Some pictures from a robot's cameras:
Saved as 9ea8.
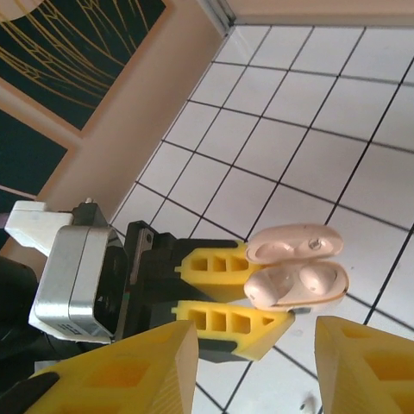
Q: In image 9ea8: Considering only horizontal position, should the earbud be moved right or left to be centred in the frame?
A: left
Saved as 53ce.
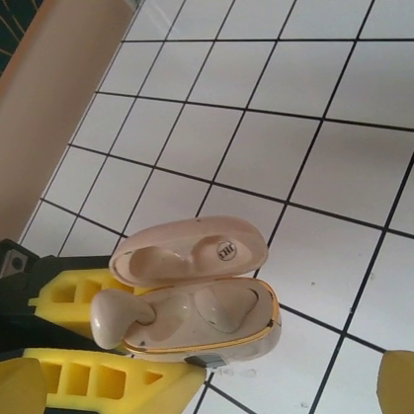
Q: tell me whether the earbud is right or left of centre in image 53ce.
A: left
